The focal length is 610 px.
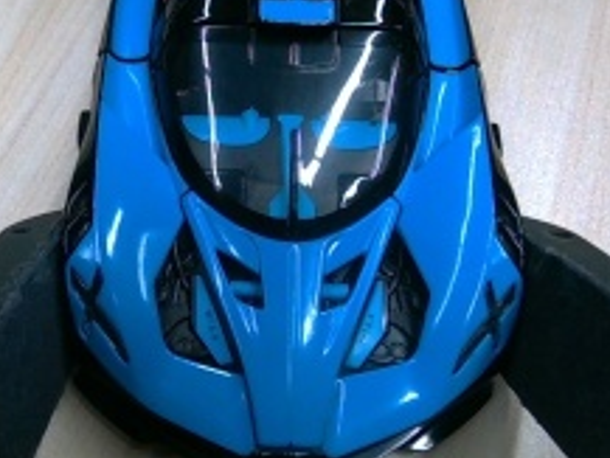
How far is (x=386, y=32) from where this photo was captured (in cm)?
9.2

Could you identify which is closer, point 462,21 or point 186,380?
point 186,380

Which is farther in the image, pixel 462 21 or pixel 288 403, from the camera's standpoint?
pixel 462 21

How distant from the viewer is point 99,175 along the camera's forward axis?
0.080m

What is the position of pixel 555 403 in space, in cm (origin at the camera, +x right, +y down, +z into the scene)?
(3.1, 2.2, 8.2)

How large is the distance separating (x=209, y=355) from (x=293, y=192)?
24 mm

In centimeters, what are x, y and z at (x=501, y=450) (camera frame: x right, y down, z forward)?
(3.1, 3.5, 10.3)

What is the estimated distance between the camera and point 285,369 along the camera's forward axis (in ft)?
0.248

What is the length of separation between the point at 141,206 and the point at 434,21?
5.3 centimetres

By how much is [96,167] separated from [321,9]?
0.130ft

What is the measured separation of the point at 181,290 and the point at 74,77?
0.224 ft

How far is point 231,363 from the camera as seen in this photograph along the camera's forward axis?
7.6 centimetres

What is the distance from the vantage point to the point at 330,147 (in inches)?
3.34

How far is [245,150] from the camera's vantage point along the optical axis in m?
0.084

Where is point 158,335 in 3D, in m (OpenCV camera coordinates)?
(-0.018, 0.013, 0.075)

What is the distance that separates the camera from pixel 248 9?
8.9 centimetres

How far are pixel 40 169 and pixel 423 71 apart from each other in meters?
0.073

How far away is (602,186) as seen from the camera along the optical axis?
125 mm

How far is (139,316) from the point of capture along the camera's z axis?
75 millimetres

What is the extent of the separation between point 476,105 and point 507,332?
0.106ft
